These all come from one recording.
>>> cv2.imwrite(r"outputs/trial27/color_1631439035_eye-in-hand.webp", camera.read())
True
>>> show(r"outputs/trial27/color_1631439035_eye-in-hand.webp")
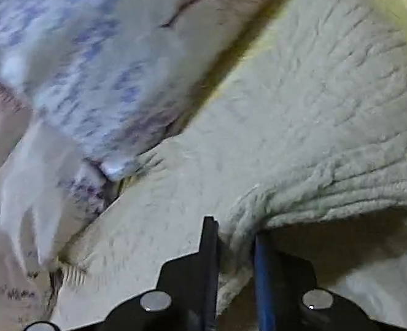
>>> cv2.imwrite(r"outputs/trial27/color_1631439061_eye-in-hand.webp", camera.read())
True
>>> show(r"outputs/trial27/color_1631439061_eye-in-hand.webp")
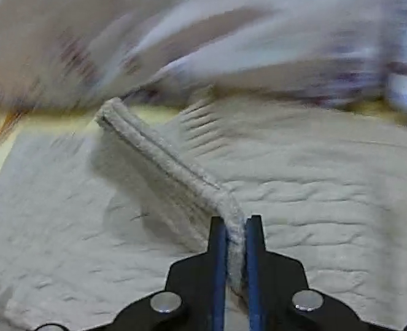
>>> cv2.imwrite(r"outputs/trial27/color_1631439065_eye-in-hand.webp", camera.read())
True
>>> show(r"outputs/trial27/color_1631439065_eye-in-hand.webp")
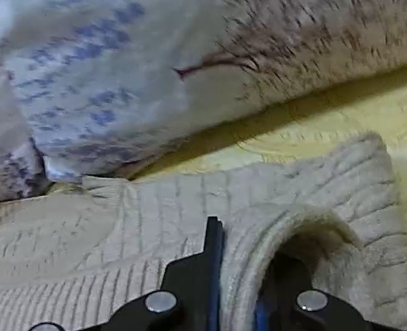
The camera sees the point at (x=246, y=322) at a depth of 81 mm.
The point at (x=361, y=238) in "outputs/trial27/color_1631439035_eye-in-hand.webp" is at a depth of 129 mm.
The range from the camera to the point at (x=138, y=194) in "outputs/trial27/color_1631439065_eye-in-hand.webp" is 233 mm.
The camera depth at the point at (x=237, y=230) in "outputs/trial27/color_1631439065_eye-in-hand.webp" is 100 mm.
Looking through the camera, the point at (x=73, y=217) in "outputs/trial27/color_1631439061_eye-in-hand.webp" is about 231 mm away.
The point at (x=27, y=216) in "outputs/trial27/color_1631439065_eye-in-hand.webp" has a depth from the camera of 298 mm.
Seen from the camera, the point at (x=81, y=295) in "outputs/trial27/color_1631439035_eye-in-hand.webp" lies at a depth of 355 mm.
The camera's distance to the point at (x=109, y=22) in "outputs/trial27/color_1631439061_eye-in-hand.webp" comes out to 255 mm.
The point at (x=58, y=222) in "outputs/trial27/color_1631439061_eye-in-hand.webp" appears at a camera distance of 230 mm.
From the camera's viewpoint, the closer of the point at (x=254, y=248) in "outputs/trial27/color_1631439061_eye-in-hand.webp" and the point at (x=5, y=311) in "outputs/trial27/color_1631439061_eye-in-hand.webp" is the point at (x=254, y=248) in "outputs/trial27/color_1631439061_eye-in-hand.webp".
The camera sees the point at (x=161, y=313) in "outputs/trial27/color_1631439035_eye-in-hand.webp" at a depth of 78 mm.
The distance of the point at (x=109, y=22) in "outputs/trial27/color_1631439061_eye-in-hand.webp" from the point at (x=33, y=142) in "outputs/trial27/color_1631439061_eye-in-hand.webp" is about 125 mm.
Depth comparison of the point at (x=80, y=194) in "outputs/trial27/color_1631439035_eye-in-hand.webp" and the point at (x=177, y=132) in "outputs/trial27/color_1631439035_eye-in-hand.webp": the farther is the point at (x=80, y=194) in "outputs/trial27/color_1631439035_eye-in-hand.webp".
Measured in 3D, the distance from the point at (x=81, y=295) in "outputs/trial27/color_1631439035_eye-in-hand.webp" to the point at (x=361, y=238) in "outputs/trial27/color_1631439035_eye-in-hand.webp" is 309 mm.
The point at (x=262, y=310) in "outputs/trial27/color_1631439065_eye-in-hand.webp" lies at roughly 82 mm from the camera.
